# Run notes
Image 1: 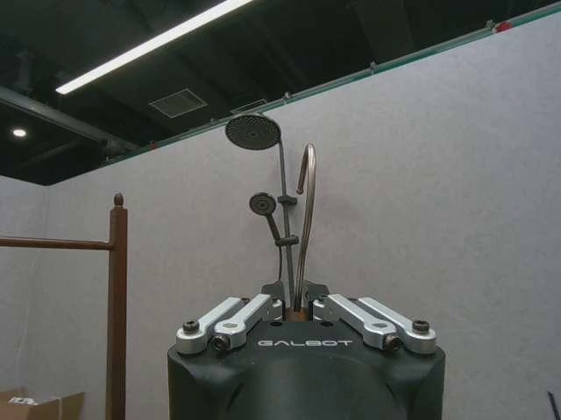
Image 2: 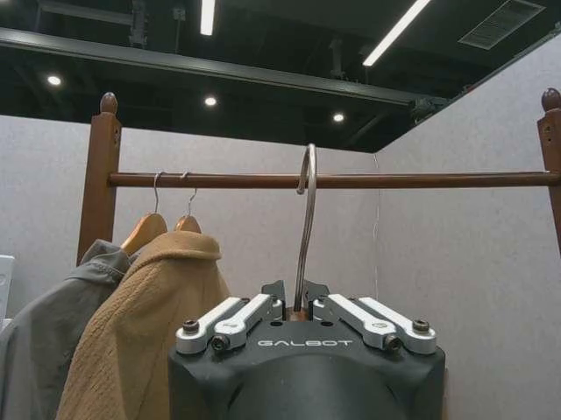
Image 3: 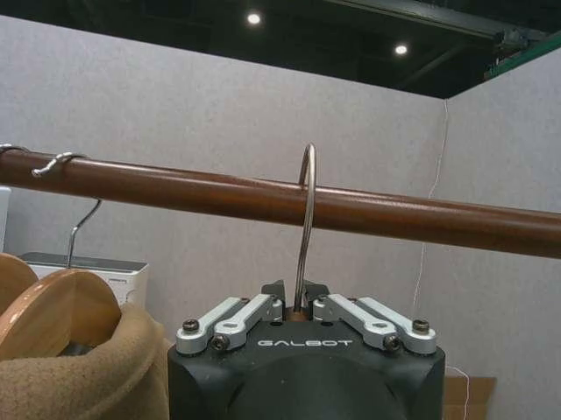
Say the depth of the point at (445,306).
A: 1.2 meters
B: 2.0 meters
A
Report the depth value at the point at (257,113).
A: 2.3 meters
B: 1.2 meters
B
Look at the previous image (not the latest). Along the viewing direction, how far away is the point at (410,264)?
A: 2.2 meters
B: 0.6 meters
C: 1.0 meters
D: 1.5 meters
A
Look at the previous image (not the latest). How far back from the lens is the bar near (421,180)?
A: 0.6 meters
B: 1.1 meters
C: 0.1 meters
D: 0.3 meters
A
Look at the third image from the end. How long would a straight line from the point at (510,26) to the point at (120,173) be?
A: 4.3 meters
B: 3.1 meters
B
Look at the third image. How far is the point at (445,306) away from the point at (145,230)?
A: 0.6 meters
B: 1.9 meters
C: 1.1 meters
C
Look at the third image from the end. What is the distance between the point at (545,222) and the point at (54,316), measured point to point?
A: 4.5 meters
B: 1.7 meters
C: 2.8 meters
C
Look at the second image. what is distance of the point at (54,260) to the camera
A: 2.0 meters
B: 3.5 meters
A
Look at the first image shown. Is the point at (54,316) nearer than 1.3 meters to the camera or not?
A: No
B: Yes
A
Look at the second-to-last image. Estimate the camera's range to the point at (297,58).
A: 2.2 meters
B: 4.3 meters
B
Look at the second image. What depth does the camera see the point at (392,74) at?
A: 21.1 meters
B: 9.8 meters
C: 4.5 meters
C
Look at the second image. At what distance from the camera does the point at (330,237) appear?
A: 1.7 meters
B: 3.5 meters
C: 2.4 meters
C
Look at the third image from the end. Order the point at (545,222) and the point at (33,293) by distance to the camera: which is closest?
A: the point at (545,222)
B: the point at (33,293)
A
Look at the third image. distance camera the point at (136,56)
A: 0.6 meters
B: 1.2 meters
B
